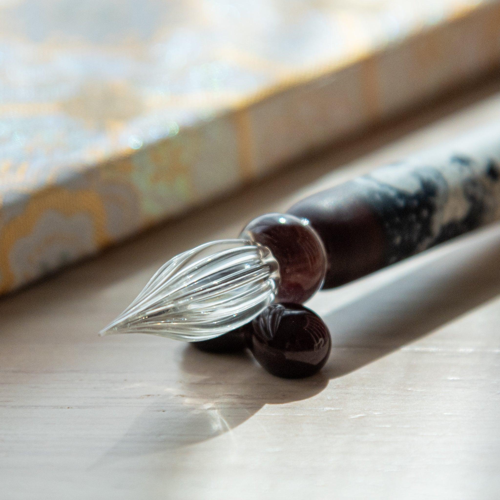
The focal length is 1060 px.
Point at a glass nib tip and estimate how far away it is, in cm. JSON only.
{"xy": [202, 292], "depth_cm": 10.7}
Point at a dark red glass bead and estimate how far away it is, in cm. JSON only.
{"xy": [291, 253], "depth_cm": 11.3}
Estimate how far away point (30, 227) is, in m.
0.139
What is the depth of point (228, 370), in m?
0.112
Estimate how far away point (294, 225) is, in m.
0.114
